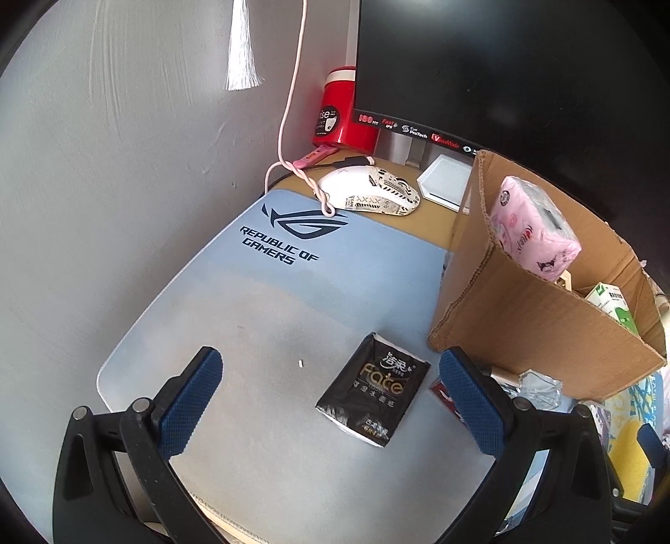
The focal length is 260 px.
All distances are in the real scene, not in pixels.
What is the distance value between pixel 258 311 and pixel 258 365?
4.4 cm

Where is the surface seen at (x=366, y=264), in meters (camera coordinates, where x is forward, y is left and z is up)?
(0.230, -0.031, 0.009)

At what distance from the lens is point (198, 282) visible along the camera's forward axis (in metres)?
0.208

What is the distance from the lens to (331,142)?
0.350 metres

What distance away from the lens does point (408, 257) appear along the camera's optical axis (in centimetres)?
23.8

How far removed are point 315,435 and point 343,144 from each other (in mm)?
363

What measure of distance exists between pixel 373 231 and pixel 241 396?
195 mm

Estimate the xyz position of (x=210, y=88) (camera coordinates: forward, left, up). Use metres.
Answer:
(0.186, 0.119, 0.183)

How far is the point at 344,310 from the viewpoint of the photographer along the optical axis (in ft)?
0.653

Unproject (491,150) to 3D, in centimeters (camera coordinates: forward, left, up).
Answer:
(19.8, -15.8, 12.2)

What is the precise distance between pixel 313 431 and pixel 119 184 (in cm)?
24.0

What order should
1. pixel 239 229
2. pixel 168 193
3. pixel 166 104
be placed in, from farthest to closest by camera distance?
pixel 239 229
pixel 168 193
pixel 166 104

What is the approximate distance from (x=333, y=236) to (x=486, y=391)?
203 mm

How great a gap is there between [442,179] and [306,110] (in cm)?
22.3

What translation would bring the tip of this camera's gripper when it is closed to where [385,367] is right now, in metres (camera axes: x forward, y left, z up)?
(0.021, -0.034, -0.023)

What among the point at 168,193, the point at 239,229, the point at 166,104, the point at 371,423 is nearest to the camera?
the point at 371,423

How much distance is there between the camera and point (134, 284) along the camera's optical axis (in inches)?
7.95

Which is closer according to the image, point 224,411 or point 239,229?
point 224,411

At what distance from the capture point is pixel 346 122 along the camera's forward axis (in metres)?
0.335

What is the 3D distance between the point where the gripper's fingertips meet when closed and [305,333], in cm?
5.8

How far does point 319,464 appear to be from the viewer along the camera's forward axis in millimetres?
127

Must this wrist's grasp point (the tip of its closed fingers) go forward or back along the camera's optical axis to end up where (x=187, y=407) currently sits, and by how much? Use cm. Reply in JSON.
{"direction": "back", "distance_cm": 6.0}

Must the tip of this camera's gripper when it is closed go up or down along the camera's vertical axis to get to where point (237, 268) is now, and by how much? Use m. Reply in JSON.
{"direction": "up", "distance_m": 0.040}

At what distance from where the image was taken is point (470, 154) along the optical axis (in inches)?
8.38

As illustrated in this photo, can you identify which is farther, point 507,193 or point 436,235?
point 436,235

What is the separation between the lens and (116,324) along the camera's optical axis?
0.624 feet
